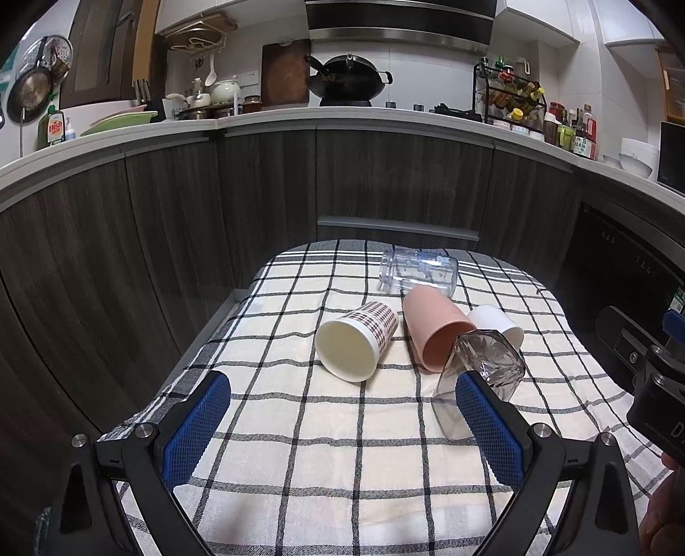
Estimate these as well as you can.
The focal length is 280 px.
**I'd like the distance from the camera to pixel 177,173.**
0.679 meters

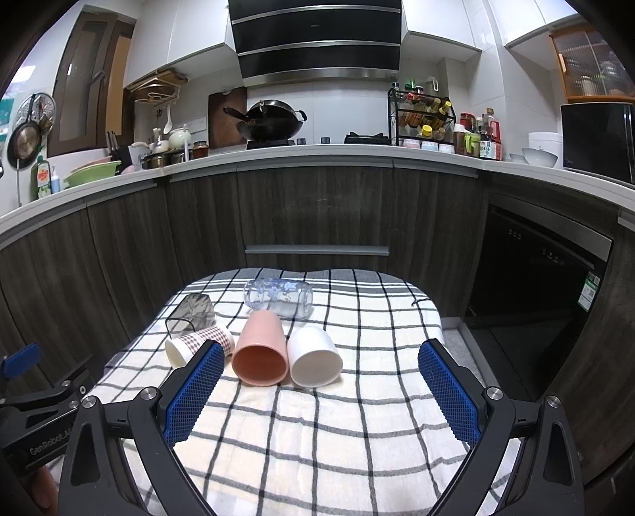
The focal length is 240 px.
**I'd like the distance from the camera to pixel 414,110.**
0.964 meters

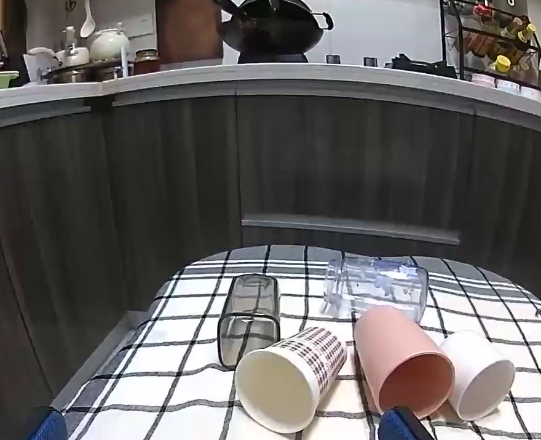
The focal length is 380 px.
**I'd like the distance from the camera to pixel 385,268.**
0.421 meters

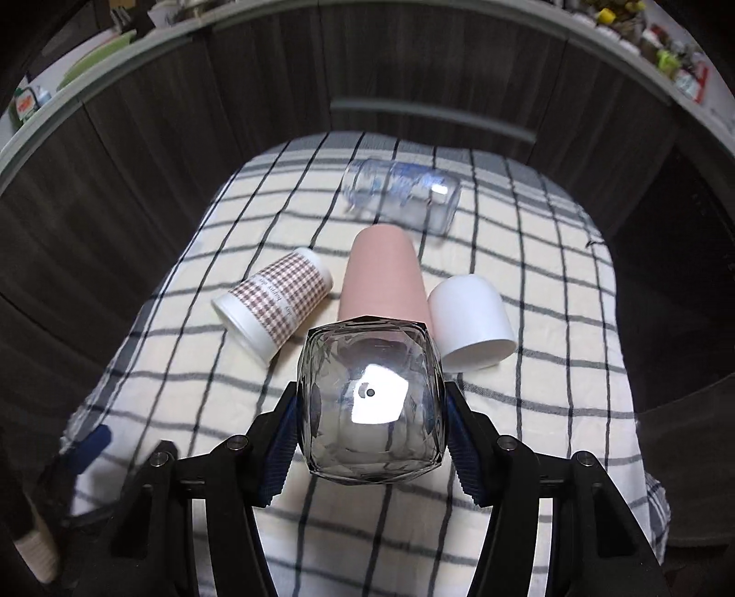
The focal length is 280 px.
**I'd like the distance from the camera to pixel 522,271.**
0.281 meters

